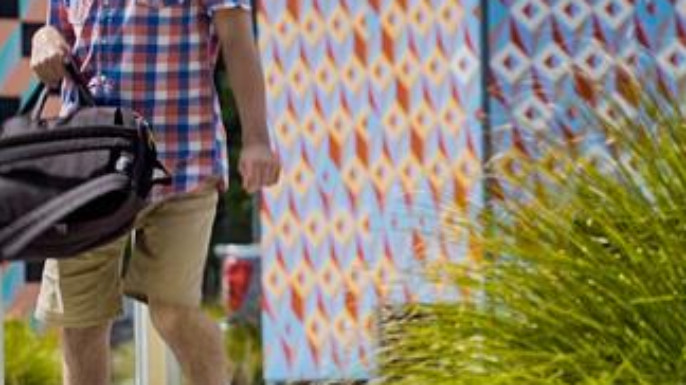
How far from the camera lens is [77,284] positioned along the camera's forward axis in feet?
21.4

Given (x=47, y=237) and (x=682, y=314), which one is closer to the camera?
(x=682, y=314)

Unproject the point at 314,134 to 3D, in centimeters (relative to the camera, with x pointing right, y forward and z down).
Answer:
(-26, 2459, -52)

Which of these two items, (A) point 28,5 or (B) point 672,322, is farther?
(A) point 28,5

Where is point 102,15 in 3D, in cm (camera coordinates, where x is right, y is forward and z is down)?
(-57, 642, -42)

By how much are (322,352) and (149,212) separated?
18.2 meters

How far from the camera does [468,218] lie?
526 centimetres

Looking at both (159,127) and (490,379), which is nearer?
(490,379)

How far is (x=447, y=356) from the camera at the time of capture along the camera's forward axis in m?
5.05

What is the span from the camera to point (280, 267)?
25.0m

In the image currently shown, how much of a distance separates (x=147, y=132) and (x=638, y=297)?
160cm

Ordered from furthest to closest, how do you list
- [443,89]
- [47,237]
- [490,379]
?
1. [443,89]
2. [47,237]
3. [490,379]

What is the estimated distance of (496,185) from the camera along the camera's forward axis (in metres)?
5.38

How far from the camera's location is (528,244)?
509 centimetres

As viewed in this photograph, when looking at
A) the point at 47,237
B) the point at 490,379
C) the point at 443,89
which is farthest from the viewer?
the point at 443,89

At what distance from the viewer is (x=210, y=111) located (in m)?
6.44

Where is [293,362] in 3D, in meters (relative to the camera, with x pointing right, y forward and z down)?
(-0.45, 24.94, 1.55)

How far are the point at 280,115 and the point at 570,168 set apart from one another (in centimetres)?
1982

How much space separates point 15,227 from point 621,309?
1.69 meters

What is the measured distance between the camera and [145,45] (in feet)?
21.0

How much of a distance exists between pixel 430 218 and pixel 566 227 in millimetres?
455

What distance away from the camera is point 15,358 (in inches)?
633
